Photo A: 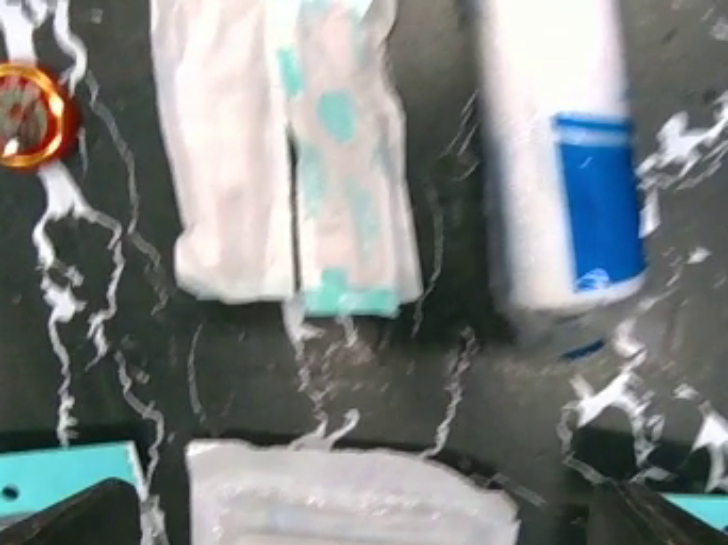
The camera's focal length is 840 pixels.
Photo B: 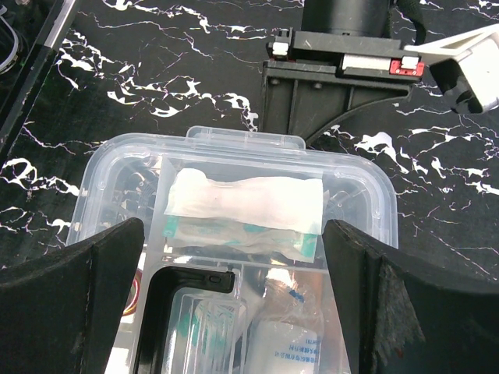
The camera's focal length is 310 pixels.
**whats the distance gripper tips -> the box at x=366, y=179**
7.6 cm, roughly.

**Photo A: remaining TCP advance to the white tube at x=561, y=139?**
Approx. 7.9 cm.

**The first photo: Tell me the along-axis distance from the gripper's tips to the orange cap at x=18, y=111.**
That'd be 10.7 cm.

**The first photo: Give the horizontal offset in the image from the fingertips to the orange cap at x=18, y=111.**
Best guess: 8.7 cm left.

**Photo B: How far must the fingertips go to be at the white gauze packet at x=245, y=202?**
About 2.2 cm straight-line.

